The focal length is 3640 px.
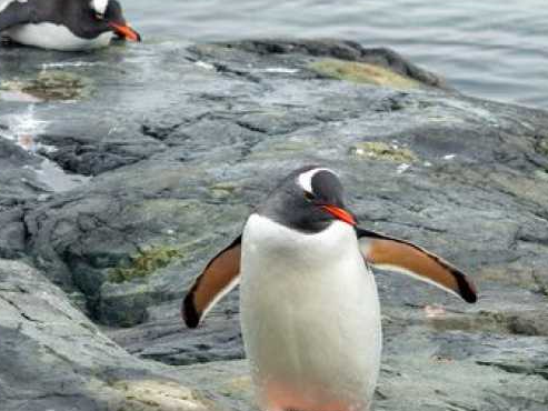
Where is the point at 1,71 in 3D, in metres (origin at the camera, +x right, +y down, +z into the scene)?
(-1.68, -0.82, 22.36)

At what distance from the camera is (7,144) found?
766 inches

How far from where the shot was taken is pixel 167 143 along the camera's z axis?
19.6m

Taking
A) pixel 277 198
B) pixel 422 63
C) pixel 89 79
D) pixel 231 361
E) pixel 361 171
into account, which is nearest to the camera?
pixel 277 198

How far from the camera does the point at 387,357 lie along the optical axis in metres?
14.9

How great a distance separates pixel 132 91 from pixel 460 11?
15.3 m

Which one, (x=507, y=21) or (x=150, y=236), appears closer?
(x=150, y=236)

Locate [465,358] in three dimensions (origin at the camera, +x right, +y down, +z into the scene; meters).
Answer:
(0.77, 0.62, 14.70)

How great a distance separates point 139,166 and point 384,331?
12.1 ft

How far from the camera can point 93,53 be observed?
23519 mm

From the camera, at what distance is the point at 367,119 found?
20547 mm

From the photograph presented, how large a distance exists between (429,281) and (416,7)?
75.7 feet

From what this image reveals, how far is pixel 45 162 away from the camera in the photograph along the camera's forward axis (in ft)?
62.9

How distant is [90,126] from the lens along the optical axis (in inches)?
788

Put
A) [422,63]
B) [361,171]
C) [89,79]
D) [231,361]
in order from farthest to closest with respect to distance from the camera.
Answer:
[422,63]
[89,79]
[361,171]
[231,361]

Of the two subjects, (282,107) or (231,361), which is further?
(282,107)

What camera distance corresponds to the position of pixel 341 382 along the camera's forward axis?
12834 millimetres

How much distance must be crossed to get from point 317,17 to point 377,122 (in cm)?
1577

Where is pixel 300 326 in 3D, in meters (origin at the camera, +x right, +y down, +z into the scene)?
(0.09, 0.42, 12.76)

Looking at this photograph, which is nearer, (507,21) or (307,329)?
(307,329)

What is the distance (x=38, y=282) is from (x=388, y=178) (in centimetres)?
512

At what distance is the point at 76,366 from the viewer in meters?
11.3

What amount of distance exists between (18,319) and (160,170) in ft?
21.0
